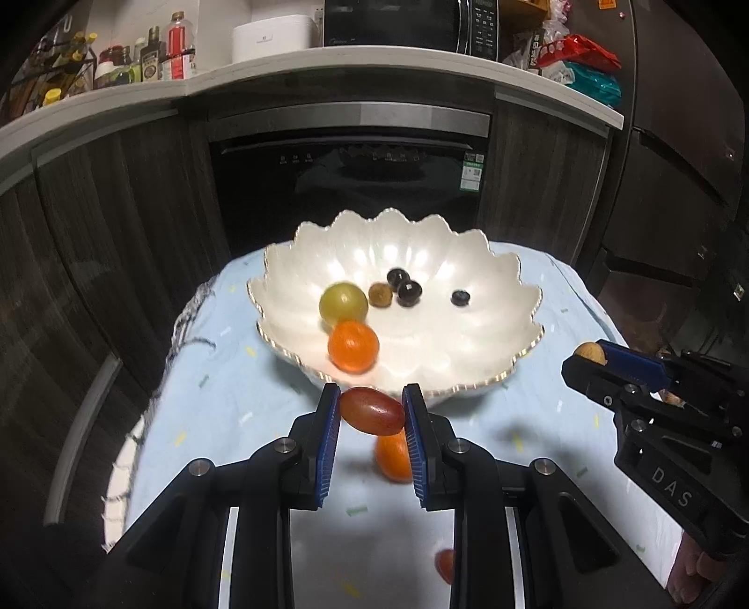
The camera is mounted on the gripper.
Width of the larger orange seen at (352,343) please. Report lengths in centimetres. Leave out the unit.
4.3
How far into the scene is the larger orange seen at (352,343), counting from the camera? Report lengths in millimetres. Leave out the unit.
235
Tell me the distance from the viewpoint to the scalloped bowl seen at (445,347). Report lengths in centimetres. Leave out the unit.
27.4
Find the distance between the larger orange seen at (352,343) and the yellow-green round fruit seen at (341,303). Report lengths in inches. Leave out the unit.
1.7
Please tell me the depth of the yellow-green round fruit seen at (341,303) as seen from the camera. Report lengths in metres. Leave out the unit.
0.260
